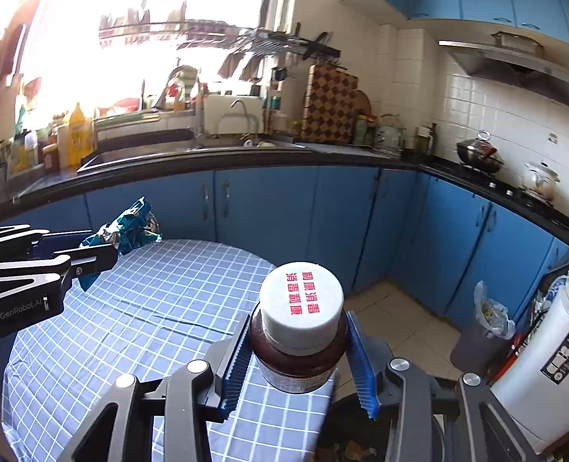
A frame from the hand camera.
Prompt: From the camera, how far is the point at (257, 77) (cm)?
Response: 109.1

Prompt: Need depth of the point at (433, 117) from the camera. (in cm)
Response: 150.5

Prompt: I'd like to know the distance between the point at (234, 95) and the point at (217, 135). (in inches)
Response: 10.3

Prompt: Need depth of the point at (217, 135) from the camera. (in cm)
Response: 107.3

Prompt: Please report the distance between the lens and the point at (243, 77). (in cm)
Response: 105.8

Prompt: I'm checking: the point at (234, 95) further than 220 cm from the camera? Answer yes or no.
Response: No

